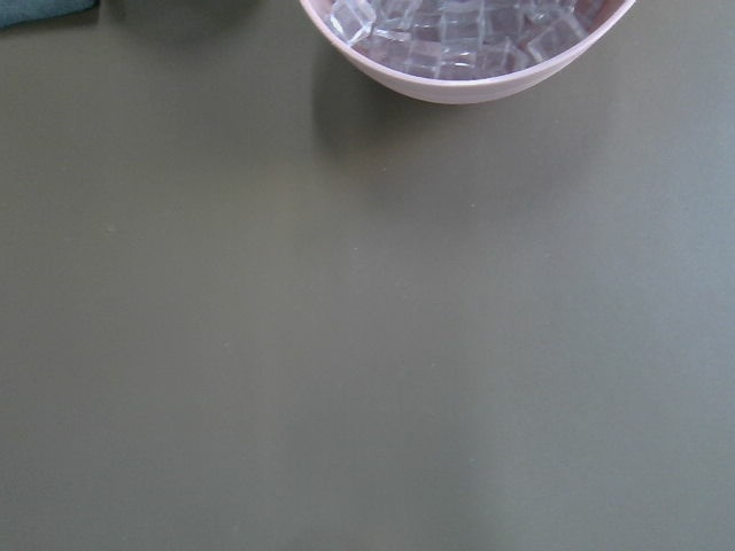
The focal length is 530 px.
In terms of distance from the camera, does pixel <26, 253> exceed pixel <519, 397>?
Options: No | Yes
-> Yes
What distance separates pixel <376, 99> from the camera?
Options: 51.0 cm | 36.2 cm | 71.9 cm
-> 36.2 cm
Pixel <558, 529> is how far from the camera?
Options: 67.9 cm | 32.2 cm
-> 32.2 cm
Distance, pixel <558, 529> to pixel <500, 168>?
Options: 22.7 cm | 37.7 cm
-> 22.7 cm
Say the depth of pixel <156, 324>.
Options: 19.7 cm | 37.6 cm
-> 37.6 cm
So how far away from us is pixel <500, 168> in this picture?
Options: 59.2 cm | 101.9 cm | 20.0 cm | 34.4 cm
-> 34.4 cm
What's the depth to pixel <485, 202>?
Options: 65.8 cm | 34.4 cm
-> 34.4 cm
